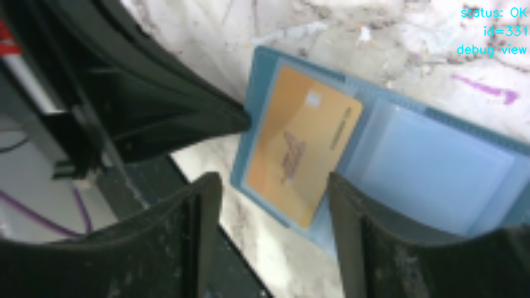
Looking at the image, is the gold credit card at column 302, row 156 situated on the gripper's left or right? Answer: right
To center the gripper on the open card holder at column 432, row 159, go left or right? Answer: right
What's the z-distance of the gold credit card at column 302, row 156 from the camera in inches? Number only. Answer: 6.8
